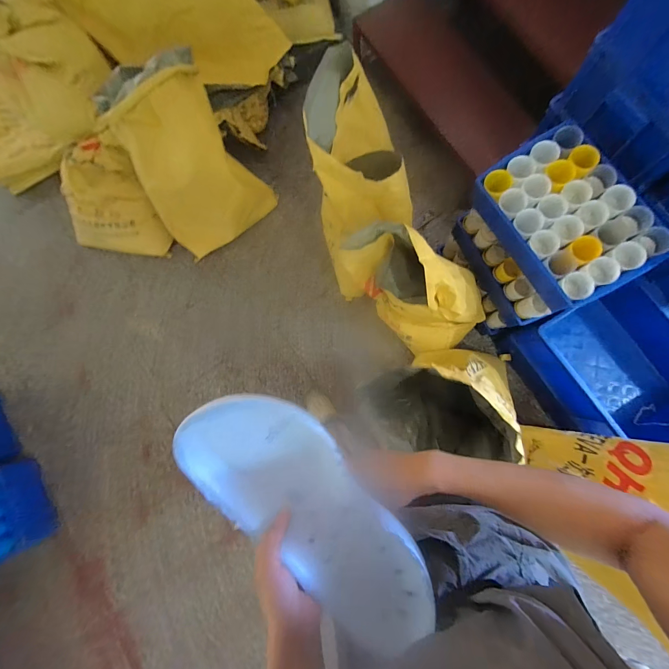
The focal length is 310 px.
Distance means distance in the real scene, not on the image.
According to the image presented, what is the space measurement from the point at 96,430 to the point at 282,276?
106.8cm

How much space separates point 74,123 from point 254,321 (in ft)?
3.816

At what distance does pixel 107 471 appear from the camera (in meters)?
1.319

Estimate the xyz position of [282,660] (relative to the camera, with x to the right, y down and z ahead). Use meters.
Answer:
(-0.049, 0.310, 0.291)

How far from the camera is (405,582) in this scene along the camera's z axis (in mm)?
312

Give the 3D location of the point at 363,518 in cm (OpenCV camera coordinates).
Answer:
(3.0, 19.0, 31.8)

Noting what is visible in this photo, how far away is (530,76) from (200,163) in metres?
1.426

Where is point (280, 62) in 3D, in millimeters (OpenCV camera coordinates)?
(-247, -1243, 1405)

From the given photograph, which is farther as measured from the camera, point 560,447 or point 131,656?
point 131,656

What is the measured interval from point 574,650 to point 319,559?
9.28 inches

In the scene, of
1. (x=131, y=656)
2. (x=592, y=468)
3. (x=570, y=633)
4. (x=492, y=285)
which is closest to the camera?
(x=570, y=633)

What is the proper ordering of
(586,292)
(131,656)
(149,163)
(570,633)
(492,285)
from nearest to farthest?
(570,633) < (586,292) < (492,285) < (149,163) < (131,656)

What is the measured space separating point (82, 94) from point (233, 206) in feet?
2.129

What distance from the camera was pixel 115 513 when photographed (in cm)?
129.3

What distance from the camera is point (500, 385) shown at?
3.355 feet

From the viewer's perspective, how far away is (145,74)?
38.63 inches

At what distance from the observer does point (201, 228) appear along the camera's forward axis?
1.330m

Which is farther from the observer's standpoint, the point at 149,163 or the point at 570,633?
the point at 149,163

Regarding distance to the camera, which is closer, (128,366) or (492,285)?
(492,285)

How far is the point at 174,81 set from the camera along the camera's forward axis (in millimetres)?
1016

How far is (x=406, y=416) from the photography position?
2.745 ft

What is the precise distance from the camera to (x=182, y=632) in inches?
49.28

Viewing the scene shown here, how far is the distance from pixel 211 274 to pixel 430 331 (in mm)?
990
